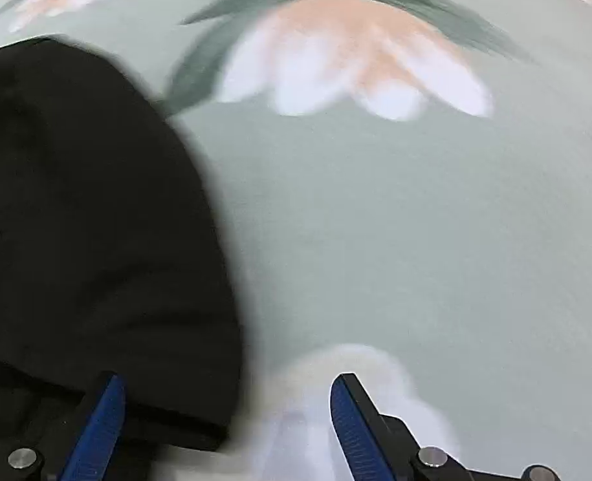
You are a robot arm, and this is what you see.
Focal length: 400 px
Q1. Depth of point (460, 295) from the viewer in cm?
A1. 16.8 cm

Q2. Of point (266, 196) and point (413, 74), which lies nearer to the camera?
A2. point (266, 196)

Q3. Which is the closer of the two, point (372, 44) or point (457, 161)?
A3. point (457, 161)

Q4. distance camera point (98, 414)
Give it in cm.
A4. 7.8 cm

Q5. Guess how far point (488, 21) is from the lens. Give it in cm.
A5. 27.4 cm

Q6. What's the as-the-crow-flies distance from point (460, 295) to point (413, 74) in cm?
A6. 15.2 cm

